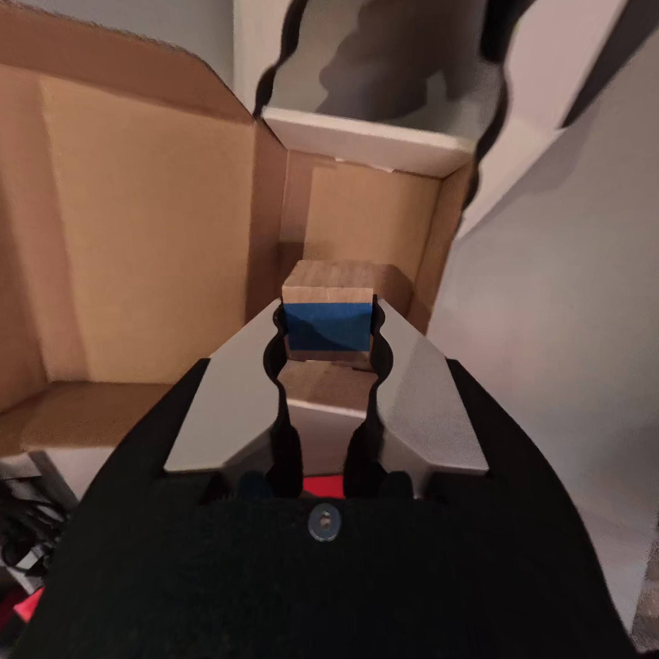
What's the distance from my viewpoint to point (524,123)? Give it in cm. 10.0 cm
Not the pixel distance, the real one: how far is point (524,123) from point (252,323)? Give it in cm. 12.6 cm
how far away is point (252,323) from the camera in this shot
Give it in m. 0.112 m
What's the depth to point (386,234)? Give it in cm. 18.8 cm
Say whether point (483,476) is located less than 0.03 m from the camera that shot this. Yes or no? no
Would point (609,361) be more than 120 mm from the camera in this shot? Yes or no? yes
